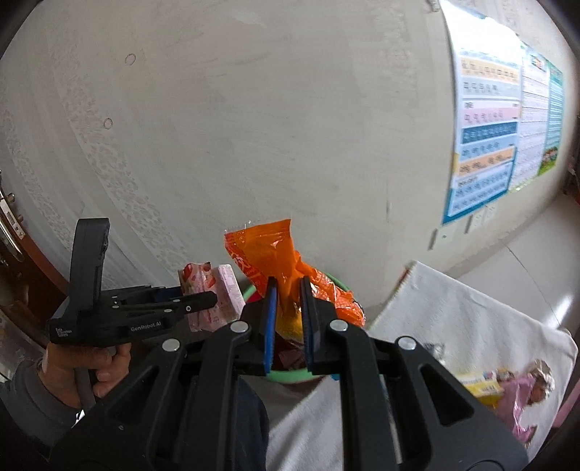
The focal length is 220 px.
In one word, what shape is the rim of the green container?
Round

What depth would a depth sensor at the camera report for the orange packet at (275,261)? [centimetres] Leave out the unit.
12.1

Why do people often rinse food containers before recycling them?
Rinsing removes leftover food that could spoil other recyclables.

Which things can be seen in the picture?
Gripper, wrappers, green-rimmed container, table, hand, wall, posted sheets

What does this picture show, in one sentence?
A black gripper holds a crumpled orange wrapper above a green-rimmed container, beside a table with more crumpled items on it and a hand gripping a black handle.

